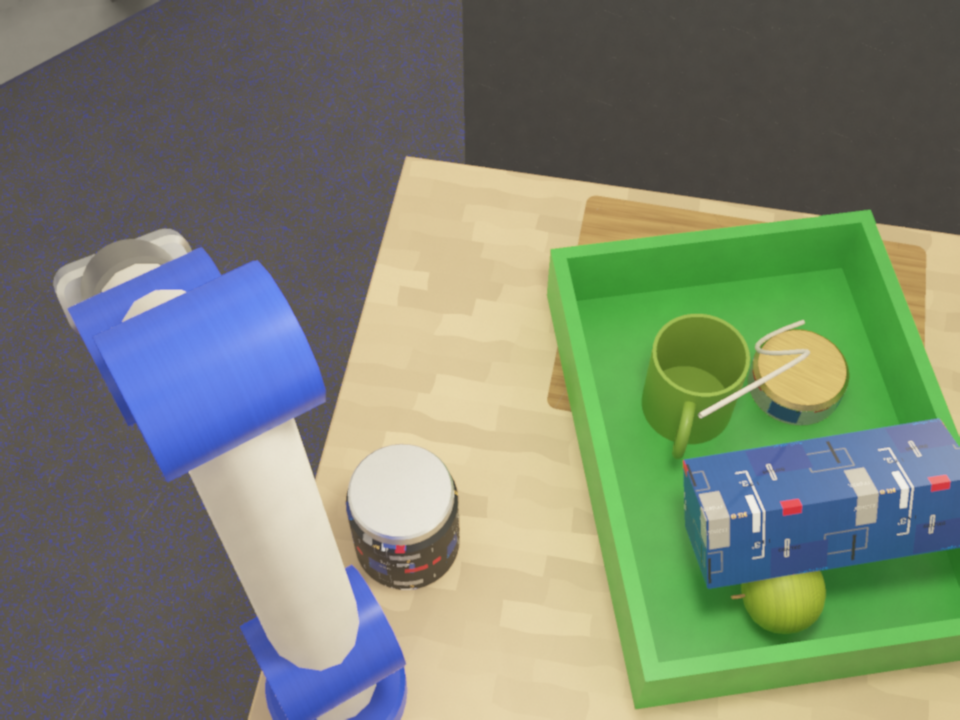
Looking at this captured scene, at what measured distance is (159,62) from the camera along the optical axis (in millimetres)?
2534

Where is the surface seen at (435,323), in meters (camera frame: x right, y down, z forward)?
(-0.042, -0.034, 1.167)

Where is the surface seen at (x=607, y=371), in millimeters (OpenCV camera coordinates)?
(117, 11, 1135)

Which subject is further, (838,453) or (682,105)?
(682,105)

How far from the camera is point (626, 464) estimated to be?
1086mm

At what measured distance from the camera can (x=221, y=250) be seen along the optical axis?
2.287 m

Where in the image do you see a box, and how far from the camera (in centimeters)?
(823, 502), 91.6 centimeters

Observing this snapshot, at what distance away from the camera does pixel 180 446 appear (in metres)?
0.601

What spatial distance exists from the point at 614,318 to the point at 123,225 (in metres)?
1.416

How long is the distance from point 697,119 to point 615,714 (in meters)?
0.918

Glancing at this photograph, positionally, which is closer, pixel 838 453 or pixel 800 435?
pixel 838 453

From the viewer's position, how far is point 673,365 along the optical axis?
113.0 cm

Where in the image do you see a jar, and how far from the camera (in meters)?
(404, 516), 0.950 meters

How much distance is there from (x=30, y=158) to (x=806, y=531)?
6.301ft

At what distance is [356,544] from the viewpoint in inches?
39.11

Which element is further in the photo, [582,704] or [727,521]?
[582,704]

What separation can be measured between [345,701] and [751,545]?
324 mm

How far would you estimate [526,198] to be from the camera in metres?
1.244

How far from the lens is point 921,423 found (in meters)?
0.975
